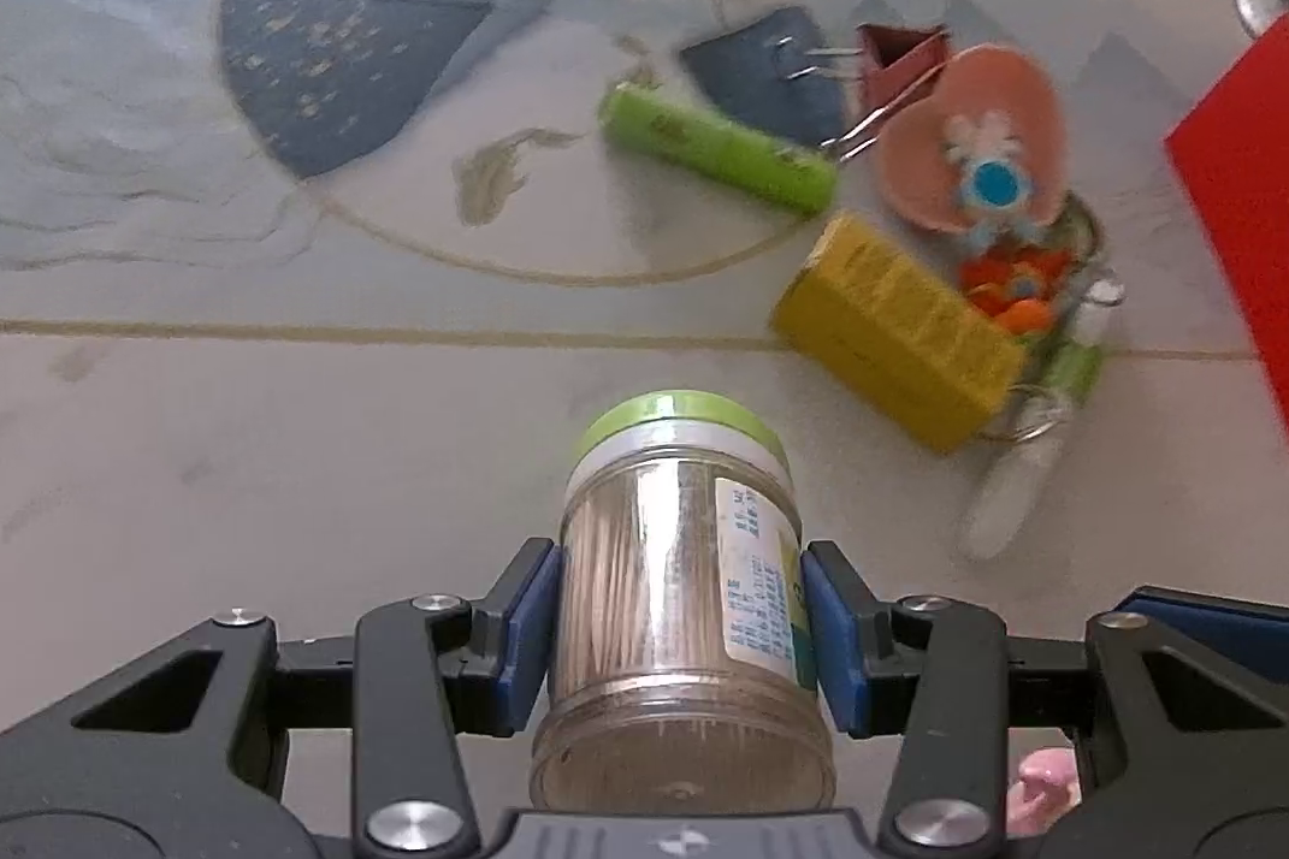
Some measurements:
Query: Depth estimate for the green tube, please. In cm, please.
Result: ~28.5 centimetres
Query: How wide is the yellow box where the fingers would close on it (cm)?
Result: ~4.2 centimetres
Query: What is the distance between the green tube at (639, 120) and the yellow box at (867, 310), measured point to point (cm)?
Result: ~9.8 centimetres
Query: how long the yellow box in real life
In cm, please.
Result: ~7.0 centimetres
